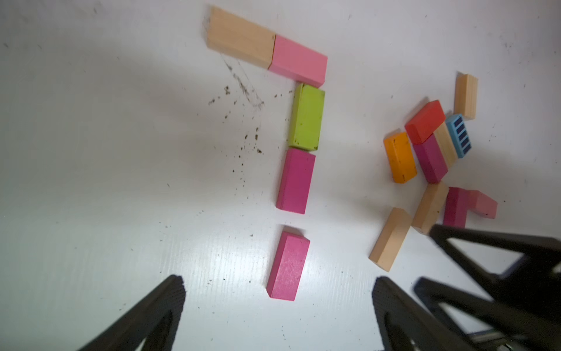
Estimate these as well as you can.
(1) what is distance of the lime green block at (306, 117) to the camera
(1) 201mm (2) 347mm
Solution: 1
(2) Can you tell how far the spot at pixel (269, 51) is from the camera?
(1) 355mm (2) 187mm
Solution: 2
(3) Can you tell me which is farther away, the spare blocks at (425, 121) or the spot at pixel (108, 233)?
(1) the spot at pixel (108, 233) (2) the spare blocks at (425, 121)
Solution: 2
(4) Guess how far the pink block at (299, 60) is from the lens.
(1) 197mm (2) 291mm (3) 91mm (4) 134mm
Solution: 1
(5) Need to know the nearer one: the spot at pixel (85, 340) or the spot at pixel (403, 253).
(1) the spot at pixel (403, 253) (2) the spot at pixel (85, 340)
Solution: 2
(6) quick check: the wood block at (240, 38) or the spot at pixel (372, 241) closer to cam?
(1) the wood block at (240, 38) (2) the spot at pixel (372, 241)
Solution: 1
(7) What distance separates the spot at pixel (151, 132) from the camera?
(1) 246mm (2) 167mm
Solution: 2
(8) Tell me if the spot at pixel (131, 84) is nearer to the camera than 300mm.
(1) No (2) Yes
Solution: 2
